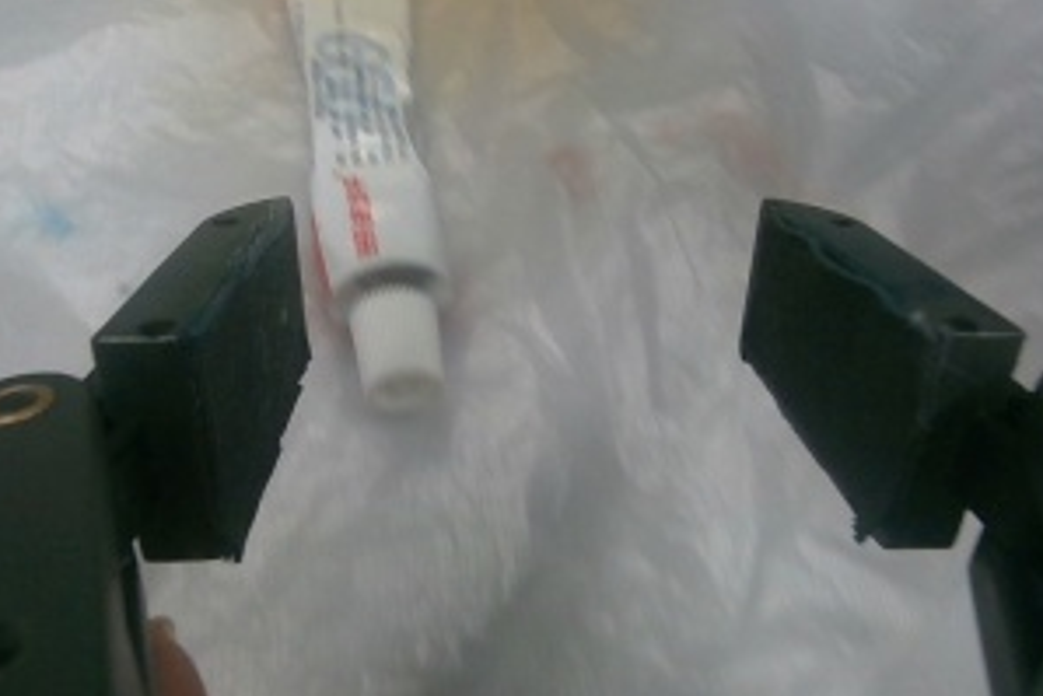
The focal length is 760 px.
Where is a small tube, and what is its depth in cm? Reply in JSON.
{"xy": [362, 162], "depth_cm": 14.6}
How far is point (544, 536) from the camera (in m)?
0.12
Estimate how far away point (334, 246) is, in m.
0.14
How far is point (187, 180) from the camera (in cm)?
15.1
